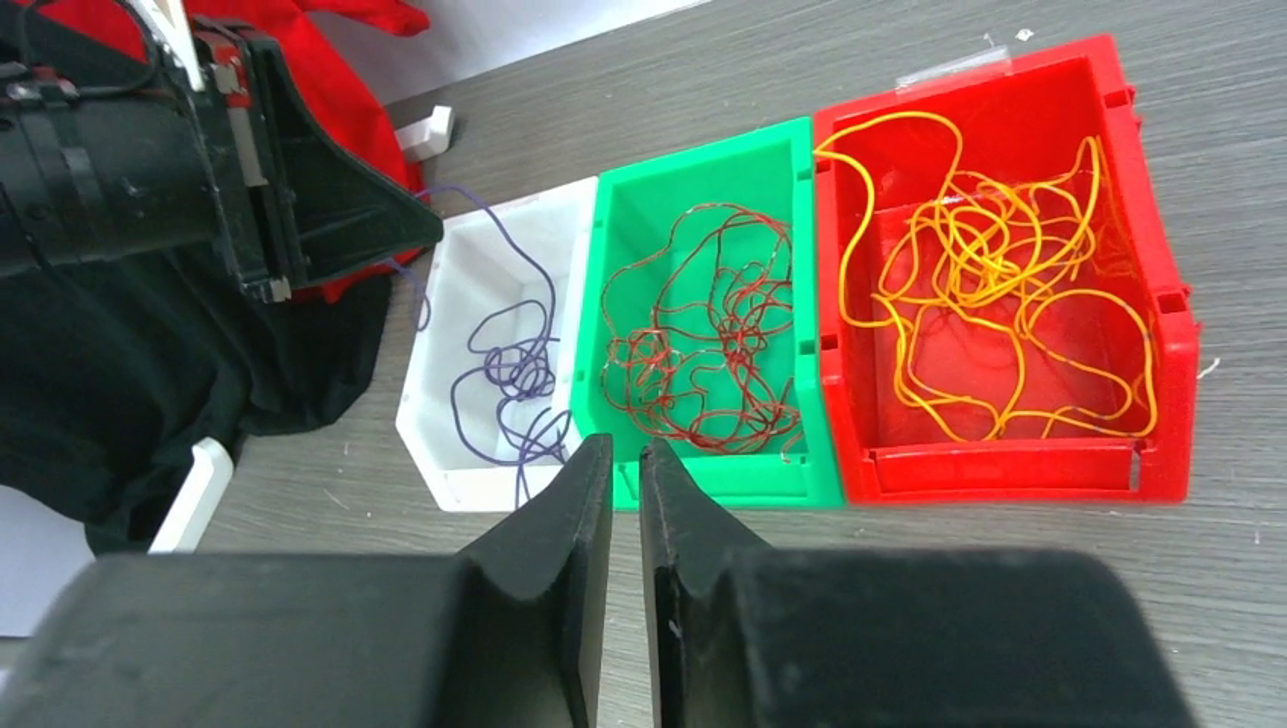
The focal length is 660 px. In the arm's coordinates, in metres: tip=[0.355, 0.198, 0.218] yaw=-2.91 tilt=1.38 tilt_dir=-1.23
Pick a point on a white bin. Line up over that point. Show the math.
White bin: at (484, 279)
Where the gripper would land: (835, 584)
Offset right in the picture ~ -0.192 m
Offset up in the picture ~ 0.205 m
Picture right, in the arm's axes = (cos(yaw), sin(yaw)) = (cos(-2.91), sin(-2.91)) = (-0.973, -0.230)
Picture up, in the arm's axes = (-sin(yaw), cos(yaw)) = (0.230, -0.973)
Move = offset right * picture right + offset up * picture up = -0.192 * (-0.973, -0.230) + 0.205 * (0.230, -0.973) = (0.234, -0.155) m
Goal = tip + move = (0.355, 0.198) + (0.234, -0.155) = (0.589, 0.043) m
Length of the move = sqrt(0.234**2 + (-0.155)**2) = 0.281 m
Lined up before the move (within 0.02 m)? 0.281 >= 0.02, so no
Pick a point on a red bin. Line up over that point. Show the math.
Red bin: at (1025, 105)
Where the gripper would land: (835, 584)
Offset right in the picture ~ 0.123 m
Offset up in the picture ~ 0.178 m
Picture right, in the arm's axes = (cos(yaw), sin(yaw)) = (cos(-2.91), sin(-2.91)) = (-0.973, -0.230)
Picture up, in the arm's axes = (-sin(yaw), cos(yaw)) = (0.230, -0.973)
Move = offset right * picture right + offset up * picture up = 0.123 * (-0.973, -0.230) + 0.178 * (0.230, -0.973) = (-0.079, -0.201) m
Goal = tip + move = (0.355, 0.198) + (-0.079, -0.201) = (0.276, -0.003) m
Length of the move = sqrt((-0.079)**2 + (-0.201)**2) = 0.216 m
Lined up before the move (within 0.02 m)? 0.216 >= 0.02, so no
